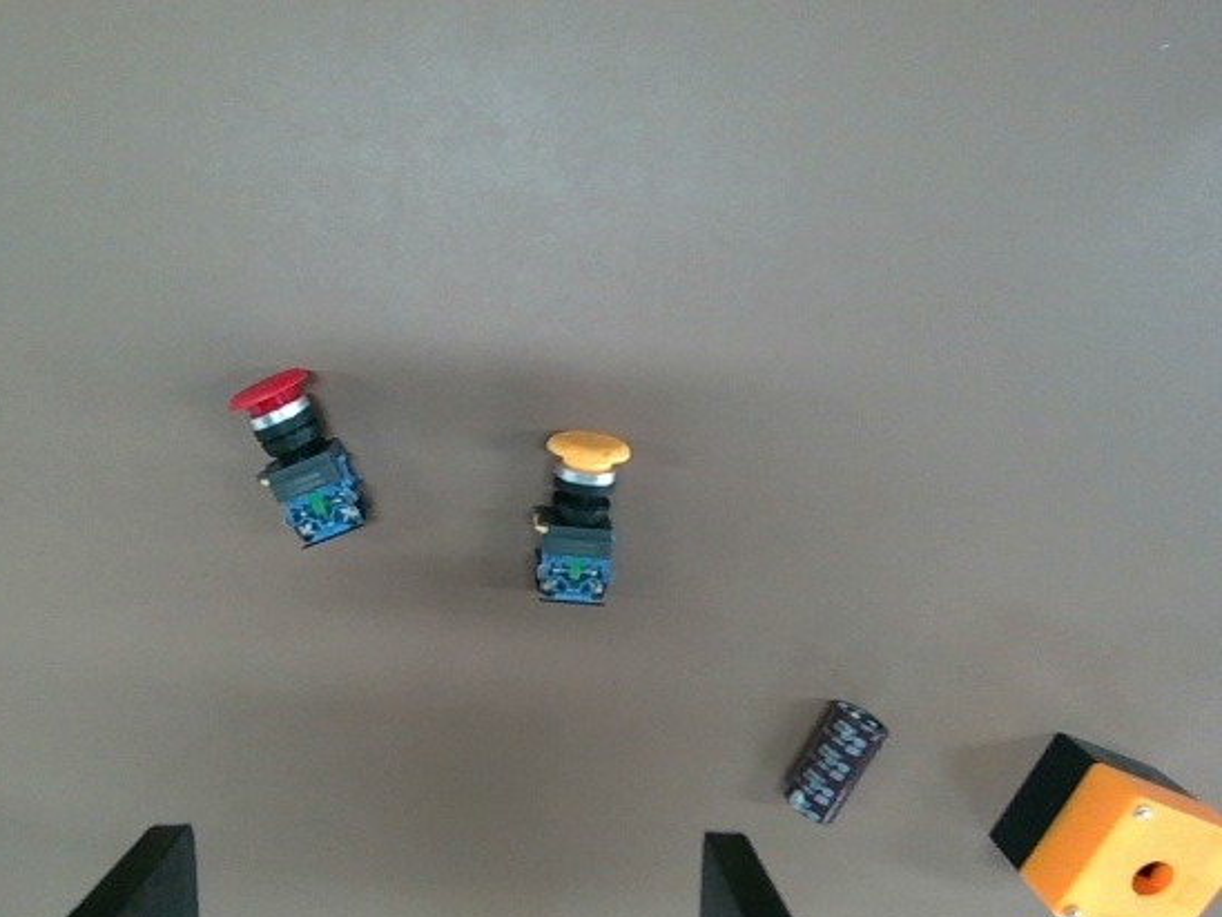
The small black cylinder length?
[A] 11 cm [B] 7 cm
[B]
Distance, the orange box at (1113,844) to the small black cylinder at (832,757)?
[A] 9 cm [B] 23 cm [C] 36 cm [D] 14 cm
[D]
